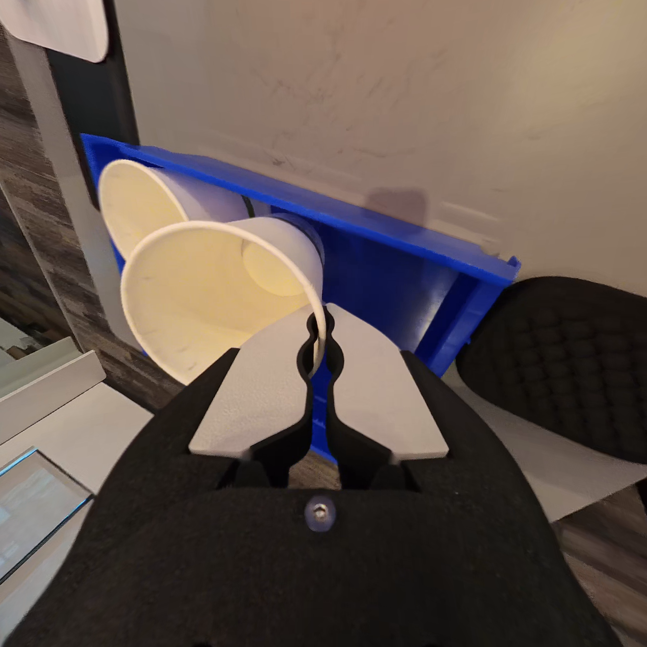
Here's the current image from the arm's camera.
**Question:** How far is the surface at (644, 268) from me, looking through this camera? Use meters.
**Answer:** Maybe 0.176 m.

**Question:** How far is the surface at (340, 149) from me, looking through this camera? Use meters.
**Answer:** Maybe 0.215 m.

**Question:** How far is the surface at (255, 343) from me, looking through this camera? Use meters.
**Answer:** Maybe 0.098 m.

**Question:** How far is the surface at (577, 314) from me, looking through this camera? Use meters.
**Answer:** Maybe 0.188 m.

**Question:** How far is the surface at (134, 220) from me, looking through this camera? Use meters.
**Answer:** Maybe 0.203 m.

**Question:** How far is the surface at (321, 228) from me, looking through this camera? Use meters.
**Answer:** Maybe 0.254 m.

